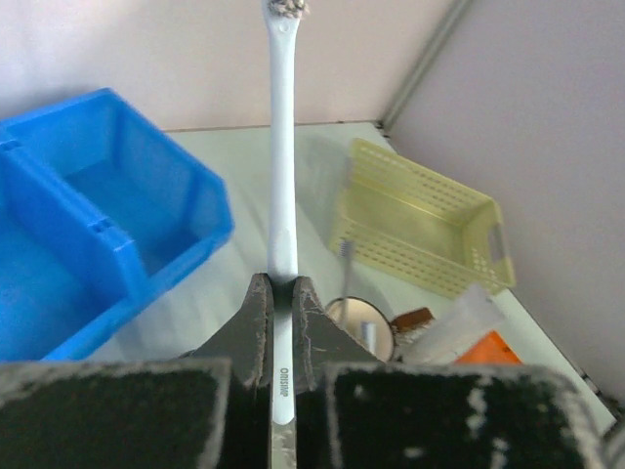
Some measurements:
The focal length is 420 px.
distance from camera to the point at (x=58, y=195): 40.8 cm.
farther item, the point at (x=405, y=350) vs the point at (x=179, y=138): The point at (x=179, y=138).
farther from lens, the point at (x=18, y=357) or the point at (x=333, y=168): The point at (x=333, y=168).
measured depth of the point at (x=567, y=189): 74.2 cm.
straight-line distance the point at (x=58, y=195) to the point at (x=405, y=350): 43.4 cm.
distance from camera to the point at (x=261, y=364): 7.6 cm.
